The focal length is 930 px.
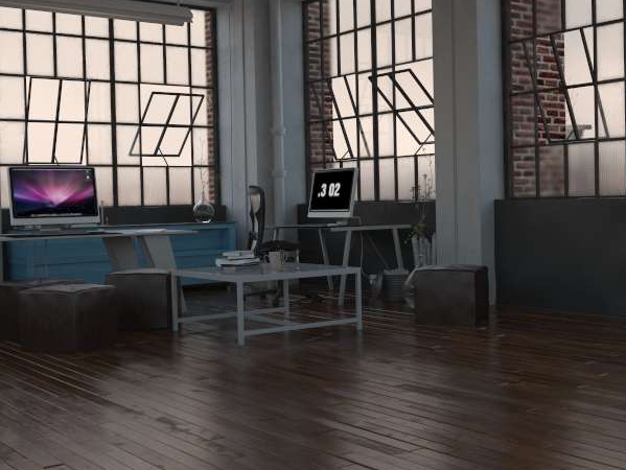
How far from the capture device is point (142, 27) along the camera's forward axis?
10212 mm

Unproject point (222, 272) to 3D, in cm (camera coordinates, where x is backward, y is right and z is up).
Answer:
(-648, -63, -26)

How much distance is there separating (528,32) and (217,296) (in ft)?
12.9

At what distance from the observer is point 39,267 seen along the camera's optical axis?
888 centimetres

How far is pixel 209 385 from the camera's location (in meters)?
4.74

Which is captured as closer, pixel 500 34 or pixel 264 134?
pixel 500 34

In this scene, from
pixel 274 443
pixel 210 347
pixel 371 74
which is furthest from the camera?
pixel 371 74

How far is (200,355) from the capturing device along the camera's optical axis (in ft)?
18.7

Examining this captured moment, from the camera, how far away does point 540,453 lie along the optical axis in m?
3.30

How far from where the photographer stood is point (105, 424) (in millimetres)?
3976

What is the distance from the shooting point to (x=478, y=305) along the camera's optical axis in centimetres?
673

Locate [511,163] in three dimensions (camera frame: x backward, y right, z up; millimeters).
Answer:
(-7879, 1709, 616)

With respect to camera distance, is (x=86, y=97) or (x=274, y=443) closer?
(x=274, y=443)

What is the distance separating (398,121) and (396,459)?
37733mm

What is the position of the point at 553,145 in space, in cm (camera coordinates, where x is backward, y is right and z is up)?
(-750, 198, 73)

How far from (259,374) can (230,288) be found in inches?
199

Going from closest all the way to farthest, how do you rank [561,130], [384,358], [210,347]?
[384,358] < [210,347] < [561,130]

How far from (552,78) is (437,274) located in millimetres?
1993

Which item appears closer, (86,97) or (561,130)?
(561,130)

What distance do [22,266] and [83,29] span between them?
262 cm

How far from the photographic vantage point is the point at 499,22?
25.8 feet

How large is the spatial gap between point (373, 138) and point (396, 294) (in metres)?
1.85

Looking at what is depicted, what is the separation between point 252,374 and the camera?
5012 millimetres
